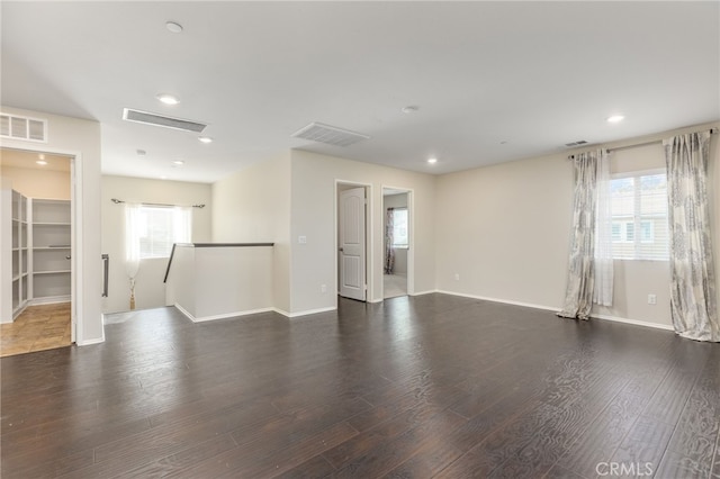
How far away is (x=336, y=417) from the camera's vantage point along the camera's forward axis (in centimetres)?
219

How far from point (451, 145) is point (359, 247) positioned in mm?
2459

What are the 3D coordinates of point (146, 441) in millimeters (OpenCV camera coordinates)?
(-1291, 1223, 1947)

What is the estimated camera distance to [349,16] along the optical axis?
1.95m

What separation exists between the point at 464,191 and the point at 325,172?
2.97 m

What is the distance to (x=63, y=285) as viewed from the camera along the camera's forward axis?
5.97m

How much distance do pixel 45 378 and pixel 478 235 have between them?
20.6 feet

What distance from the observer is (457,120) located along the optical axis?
146 inches

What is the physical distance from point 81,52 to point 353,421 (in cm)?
321

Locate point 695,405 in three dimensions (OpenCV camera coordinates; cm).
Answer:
(242, 119, 231)

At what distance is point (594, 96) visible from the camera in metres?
3.09

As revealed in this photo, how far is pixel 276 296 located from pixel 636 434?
459cm

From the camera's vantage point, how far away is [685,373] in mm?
2850

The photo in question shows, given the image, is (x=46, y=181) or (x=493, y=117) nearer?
(x=493, y=117)

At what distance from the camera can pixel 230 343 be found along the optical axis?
3.72m

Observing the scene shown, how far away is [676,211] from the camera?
4012 millimetres

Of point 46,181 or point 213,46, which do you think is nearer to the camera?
point 213,46

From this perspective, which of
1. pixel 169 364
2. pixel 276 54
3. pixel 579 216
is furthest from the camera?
pixel 579 216

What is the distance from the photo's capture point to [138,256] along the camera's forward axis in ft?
23.3

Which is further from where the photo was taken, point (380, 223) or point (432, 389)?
point (380, 223)

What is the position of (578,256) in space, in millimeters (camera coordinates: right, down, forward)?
(3283, 262, 4824)

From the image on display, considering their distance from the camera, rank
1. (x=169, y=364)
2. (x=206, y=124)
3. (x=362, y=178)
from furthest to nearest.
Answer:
(x=362, y=178) → (x=206, y=124) → (x=169, y=364)

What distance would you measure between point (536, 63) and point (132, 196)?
25.6 feet
